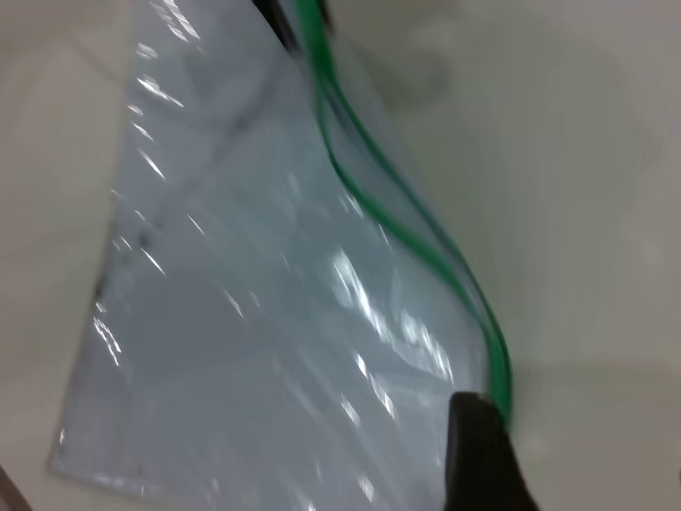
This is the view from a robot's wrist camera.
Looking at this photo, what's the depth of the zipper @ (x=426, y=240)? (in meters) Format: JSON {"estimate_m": 0.345}
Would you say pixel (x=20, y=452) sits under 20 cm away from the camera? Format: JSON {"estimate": false}
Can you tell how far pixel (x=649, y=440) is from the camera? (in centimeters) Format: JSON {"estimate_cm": 30.8}
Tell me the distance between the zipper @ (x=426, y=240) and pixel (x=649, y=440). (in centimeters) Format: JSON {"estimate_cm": 14.3}
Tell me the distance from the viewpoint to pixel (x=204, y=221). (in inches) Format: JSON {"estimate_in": 14.5}
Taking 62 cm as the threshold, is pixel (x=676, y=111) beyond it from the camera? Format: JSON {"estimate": false}
